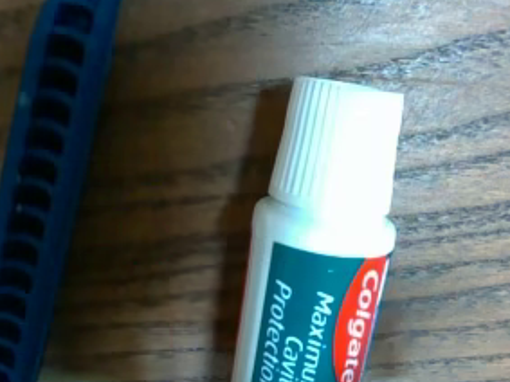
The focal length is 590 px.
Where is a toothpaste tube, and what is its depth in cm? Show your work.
Location: (312, 316)
Edges: (240, 319), (371, 340)
Span in pixels = √((371 - 240)² + (340 - 319)²) = 133 px
Actual span ≈ 2.0 cm
Depth = focal length × actual span / span in pixels = 590 × 2.0 / 133 = 8.9 cm
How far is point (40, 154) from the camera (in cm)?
8.8
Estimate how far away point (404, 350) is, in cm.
11.2
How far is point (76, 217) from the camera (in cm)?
9.9
